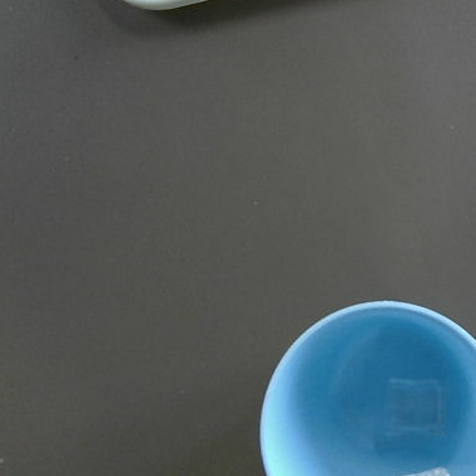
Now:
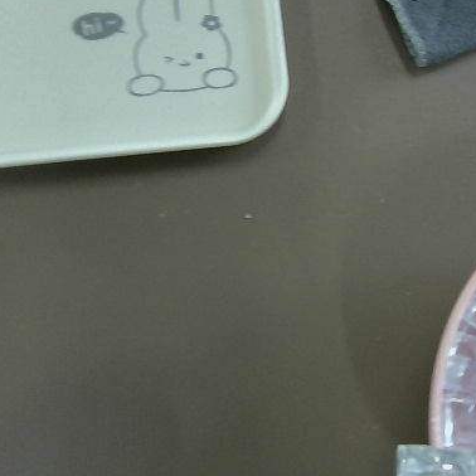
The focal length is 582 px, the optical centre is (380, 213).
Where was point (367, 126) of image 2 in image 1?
out of view
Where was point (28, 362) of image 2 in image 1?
[468, 164]
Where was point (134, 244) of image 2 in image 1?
out of view
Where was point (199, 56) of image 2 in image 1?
out of view
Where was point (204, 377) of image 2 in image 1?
out of view
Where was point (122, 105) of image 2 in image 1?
out of view
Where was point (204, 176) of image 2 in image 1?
out of view
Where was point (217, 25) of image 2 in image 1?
out of view
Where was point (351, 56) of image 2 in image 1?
out of view
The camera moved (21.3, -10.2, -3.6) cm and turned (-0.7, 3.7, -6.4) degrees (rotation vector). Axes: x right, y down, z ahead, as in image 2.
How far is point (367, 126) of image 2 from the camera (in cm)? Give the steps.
Same point in image 1: out of view, so can't triangulate
Depth ≈ 33.2 cm
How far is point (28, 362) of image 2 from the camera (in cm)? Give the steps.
Same point in image 1: (468, 164)
Lens distortion: small
Without the rotation = (468, 164) rotated by (0.7, -3.7, 6.4) degrees = (435, 165)
Parallax in x = 435 − 28 = 407 px
Pixels from centre = 435 − 380 = 55 px
Depth = (focal length × move right − pixels from centre × move ahead) / parallax = (582 × 21.3 − 55 × (-3.6)) / 407 = (12396.6 − (-198)) / 407 = 12594.6 / 407 = 30.9 cm
